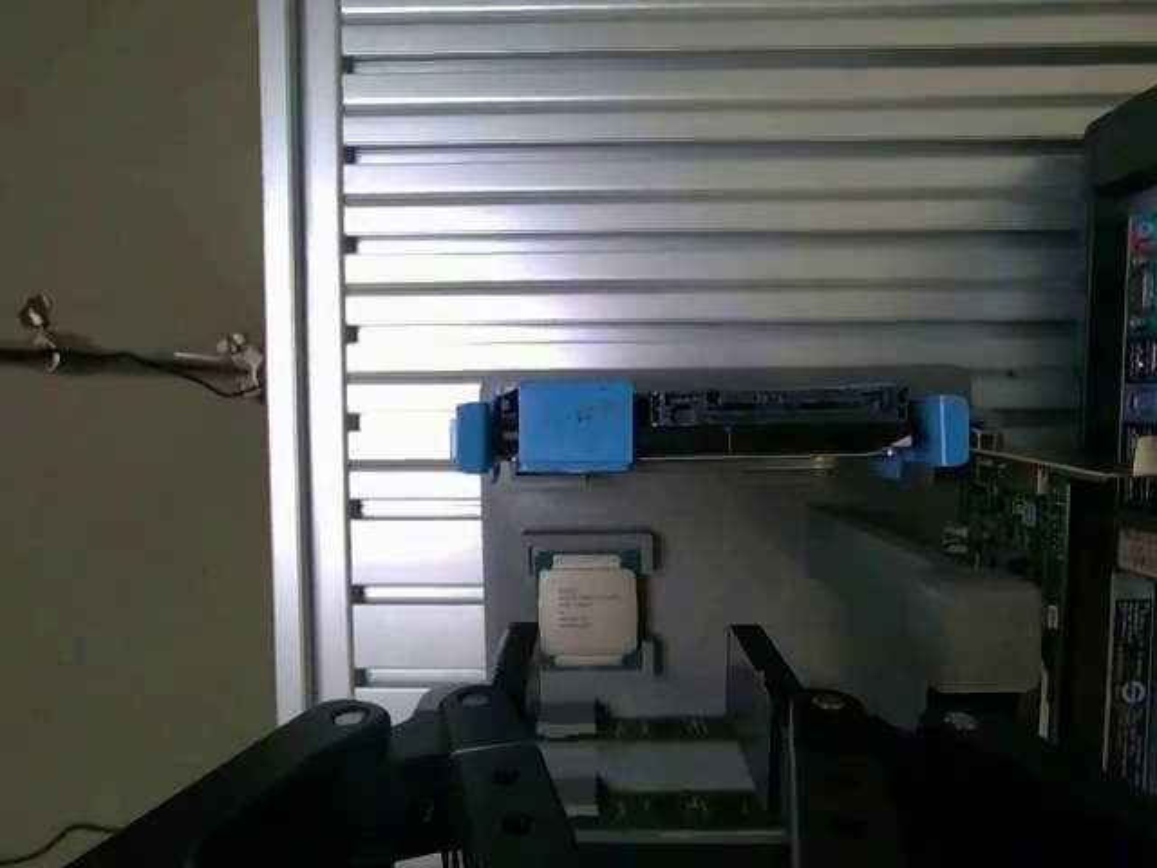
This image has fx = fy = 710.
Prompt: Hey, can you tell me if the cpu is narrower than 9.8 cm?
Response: yes

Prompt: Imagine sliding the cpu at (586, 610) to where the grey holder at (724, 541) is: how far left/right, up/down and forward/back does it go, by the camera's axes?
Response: right: 6.1 cm; up: 2.7 cm; forward: 1.2 cm

